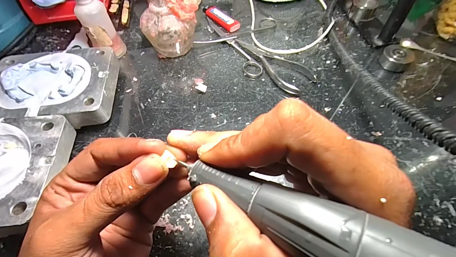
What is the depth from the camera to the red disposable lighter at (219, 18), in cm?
37.8
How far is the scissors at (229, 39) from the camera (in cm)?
34.7
